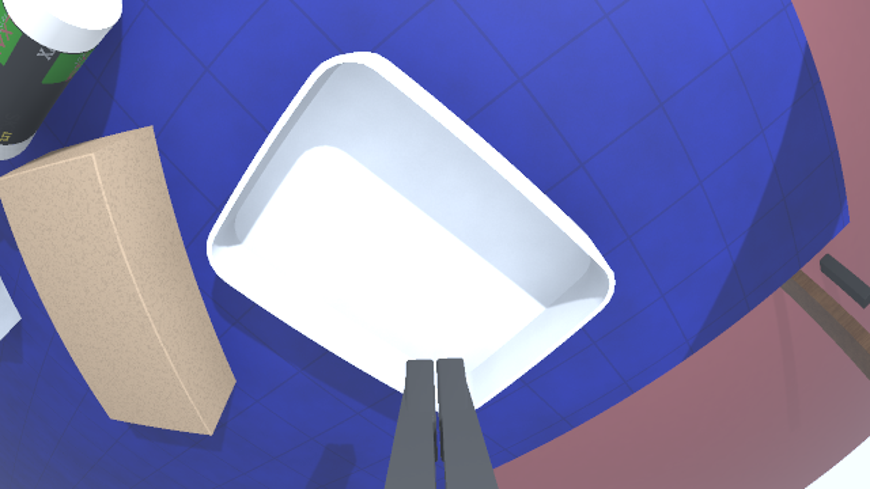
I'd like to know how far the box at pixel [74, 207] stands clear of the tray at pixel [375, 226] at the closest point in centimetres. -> 3.3
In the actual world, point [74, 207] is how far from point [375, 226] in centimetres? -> 14.5
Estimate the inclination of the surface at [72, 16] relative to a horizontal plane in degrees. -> 89
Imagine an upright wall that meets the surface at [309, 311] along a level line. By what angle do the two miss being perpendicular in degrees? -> 90
